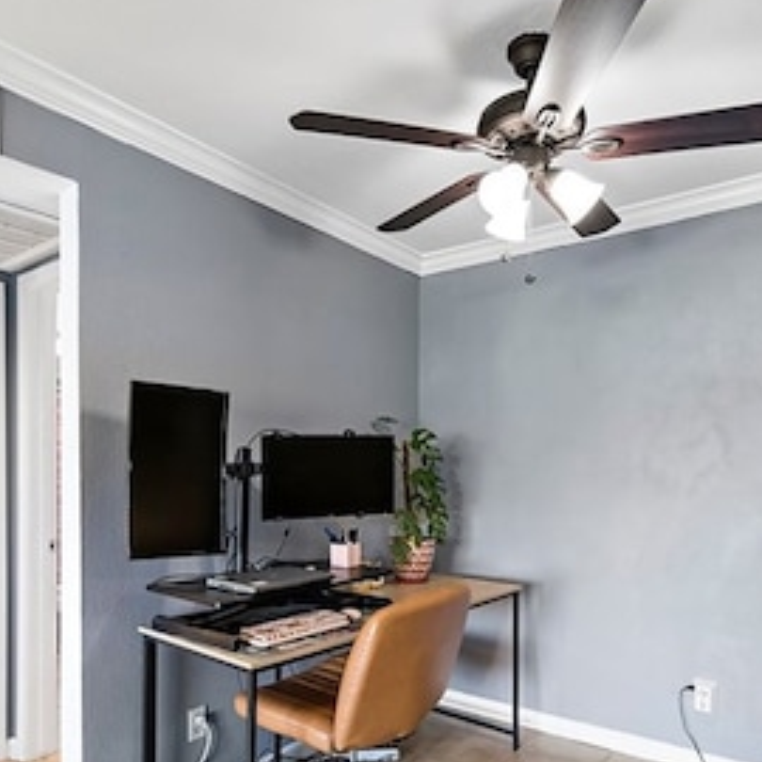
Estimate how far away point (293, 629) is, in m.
2.025
